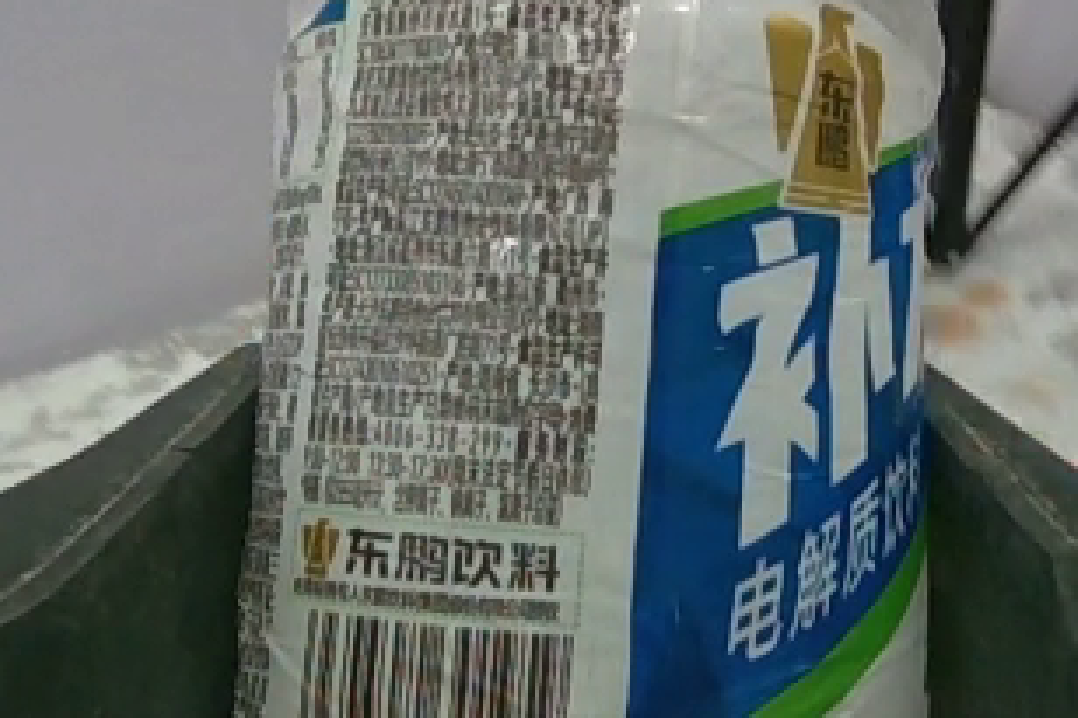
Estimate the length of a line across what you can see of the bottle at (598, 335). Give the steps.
Actual size ≈ 5.6 cm
Opposite edges: (268, 329), (919, 341)
Apparent size = √((919 − 268)² + (341 − 329)²) = 651 px
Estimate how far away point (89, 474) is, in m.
0.105
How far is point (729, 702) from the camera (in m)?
0.107
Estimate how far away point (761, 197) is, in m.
0.110
